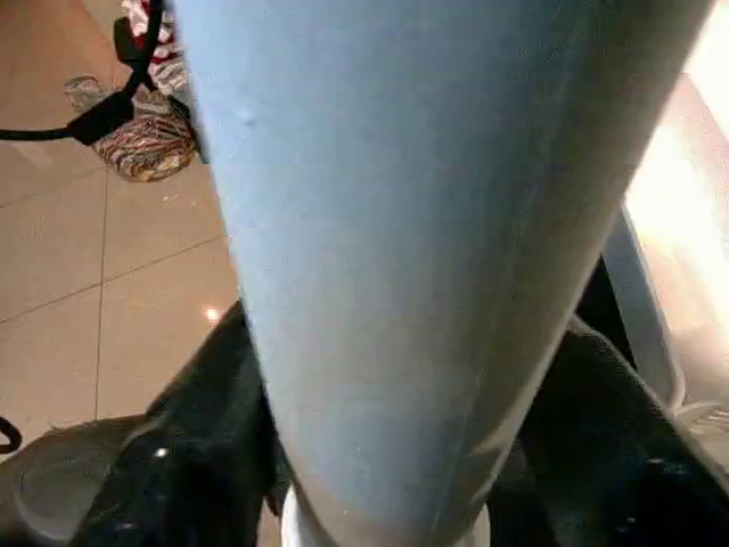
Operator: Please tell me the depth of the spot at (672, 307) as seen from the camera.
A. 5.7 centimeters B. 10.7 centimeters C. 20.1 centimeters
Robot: C
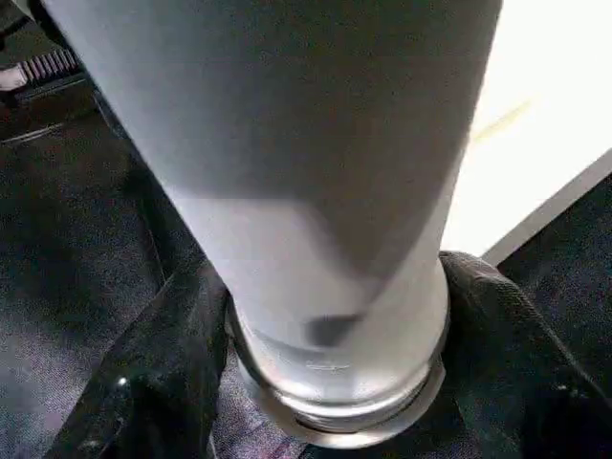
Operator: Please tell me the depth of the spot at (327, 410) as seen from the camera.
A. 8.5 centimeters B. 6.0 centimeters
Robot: A
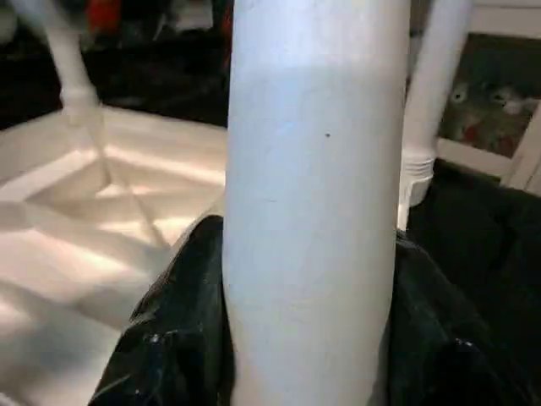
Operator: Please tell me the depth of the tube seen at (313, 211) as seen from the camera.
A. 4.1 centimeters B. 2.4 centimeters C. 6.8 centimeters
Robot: C
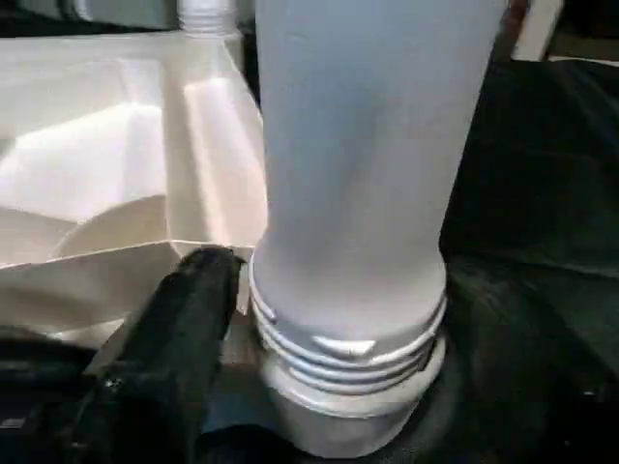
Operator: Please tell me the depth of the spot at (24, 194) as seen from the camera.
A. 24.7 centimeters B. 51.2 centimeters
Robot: A
